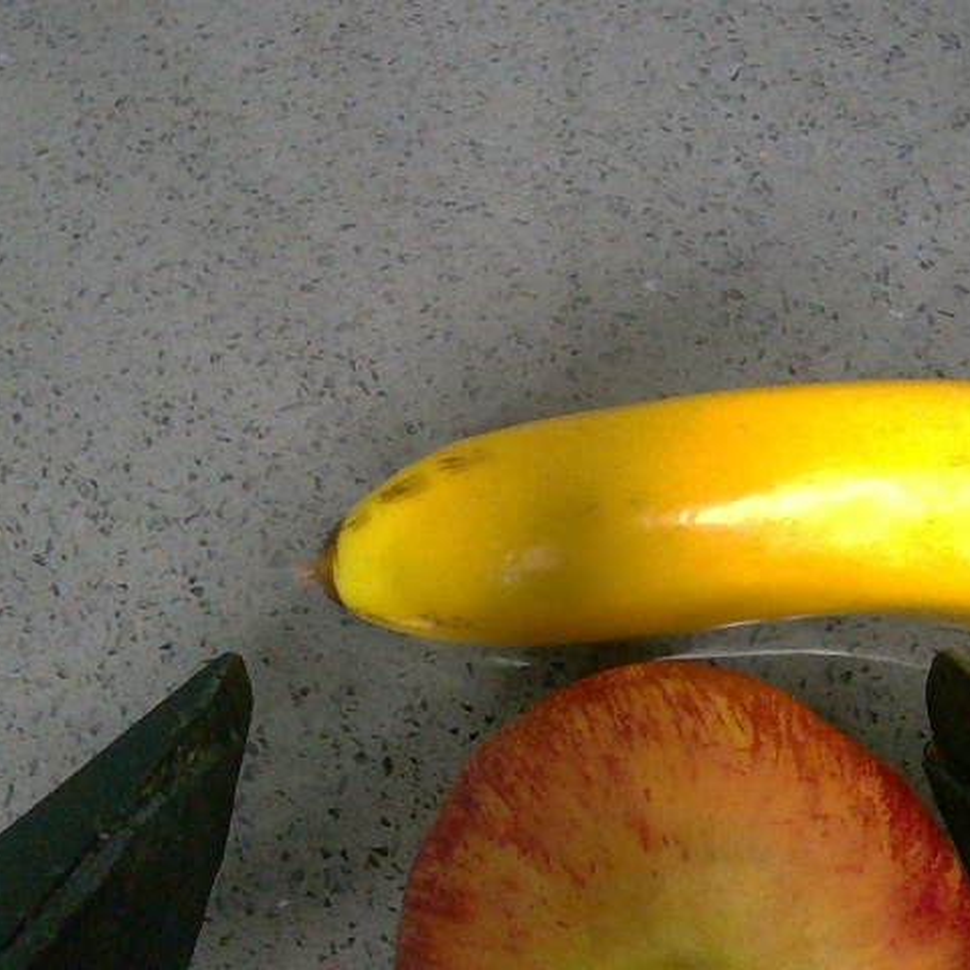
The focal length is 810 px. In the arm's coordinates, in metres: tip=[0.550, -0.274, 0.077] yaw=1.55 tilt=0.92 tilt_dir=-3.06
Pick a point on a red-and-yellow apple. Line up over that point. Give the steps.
Red-and-yellow apple: at (669, 817)
Going straight down, the gripper lands at: (571, 666)
Gap right in the image ≈ 0.009 m
Gap up in the image ≈ -0.018 m
Image right, in the arm's axes = (cos(yaw), sin(yaw)) = (cos(1.55), sin(1.55)) = (0.021, 1.000)
Image up, in the arm's axes = (-sin(yaw), cos(yaw)) = (-1.000, 0.021)
Move = gap right * image right + gap up * image up = 0.009 * (0.021, 1.000) + (-0.018) * (-1.000, 0.021) = (0.018, 0.009) m
Target = tip + move = (0.550, -0.274) + (0.018, 0.009) = (0.568, -0.265) m
Distance to move = sqrt(0.018^2 + 0.009^2) = 0.02012 m
Lined up already (within 0.02 m)? 0.02012 >= 0.02, so no
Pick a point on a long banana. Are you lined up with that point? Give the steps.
Long banana: at (956, 504)
Going straight down, the gripper lands at: (571, 666)
Gap right in the image ≈ 0.048 m
Gap up in the image ≈ 0.018 m
Image right, in the arm's axes = (cos(yaw), sin(yaw)) = (cos(1.55), sin(1.55)) = (0.021, 1.000)
Image up, in the arm's axes = (-sin(yaw), cos(yaw)) = (-1.000, 0.021)
Move = gap right * image right + gap up * image up = 0.048 * (0.021, 1.000) + 0.018 * (-1.000, 0.021) = (-0.017, 0.048) m
Target = tip + move = (0.550, -0.274) + (-0.017, 0.048) = (0.533, -0.226) m
Distance to move = sqrt((-0.017)^2 + 0.048^2) = 0.051 m
Lined up (within 0.02 m)? 0.051 >= 0.02, so no
